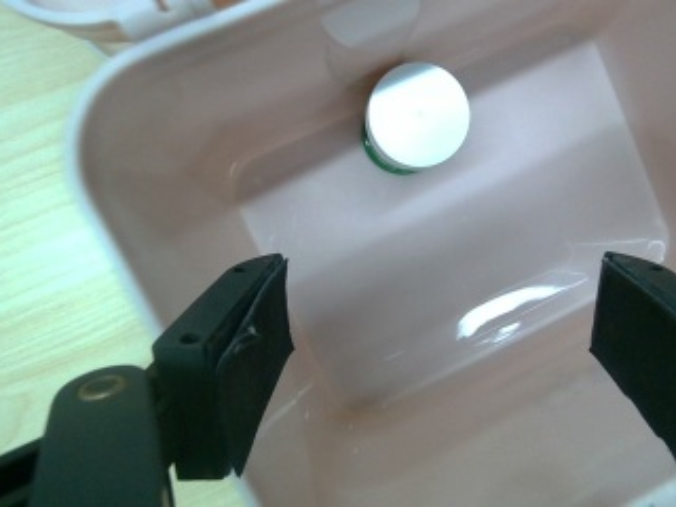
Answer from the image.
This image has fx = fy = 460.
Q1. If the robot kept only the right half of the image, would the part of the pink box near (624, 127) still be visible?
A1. yes

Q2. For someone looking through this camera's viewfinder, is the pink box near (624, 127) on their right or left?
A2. right

